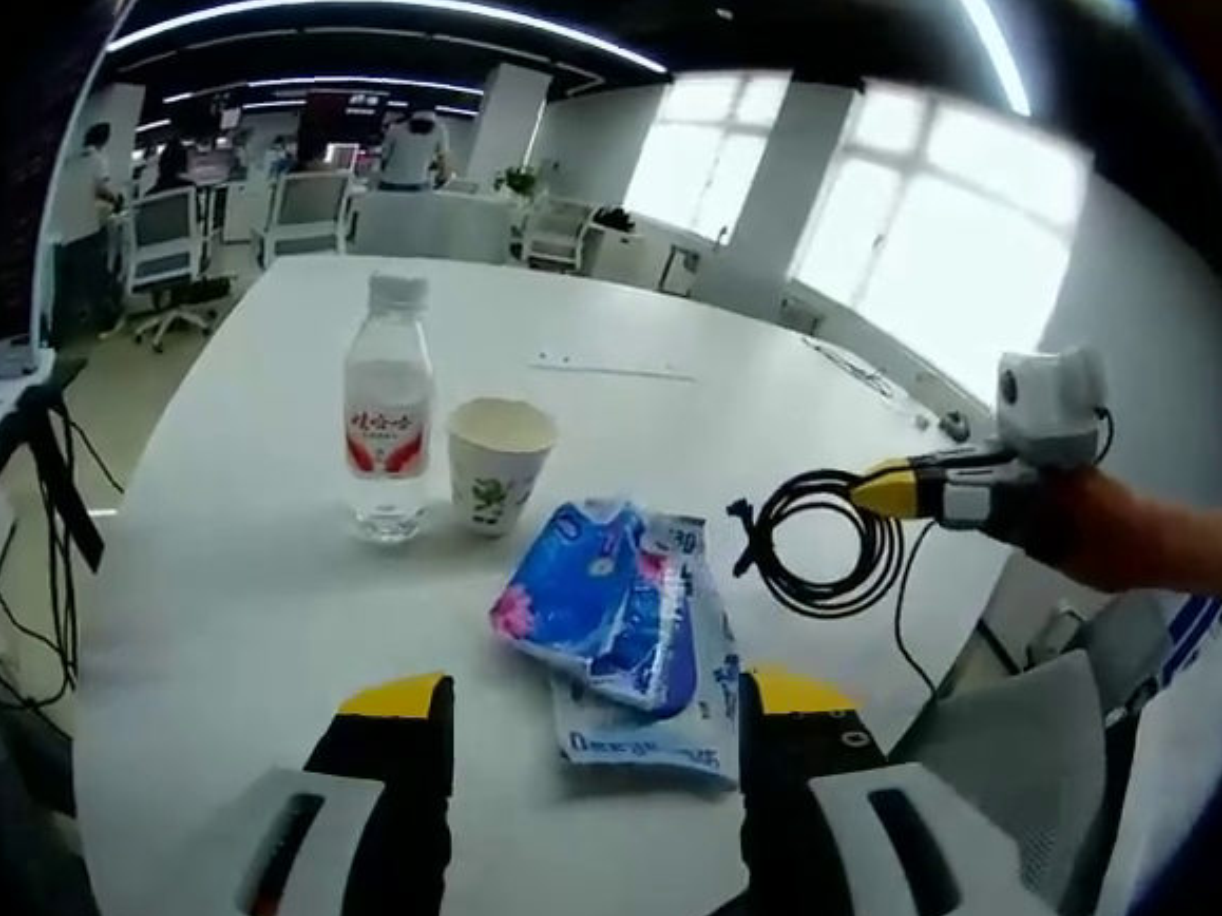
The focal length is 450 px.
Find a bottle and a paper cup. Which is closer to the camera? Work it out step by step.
Bottle: at (389, 376), depth ≈ 20.7 cm
Paper cup: at (516, 450), depth ≈ 29.1 cm
Compare the depths: 20.7 < 29.1
Closer: bottle
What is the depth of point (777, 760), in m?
0.069
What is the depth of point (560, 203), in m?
2.882
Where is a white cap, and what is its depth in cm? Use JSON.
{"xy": [389, 292], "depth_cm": 18.8}
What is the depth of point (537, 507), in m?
0.353
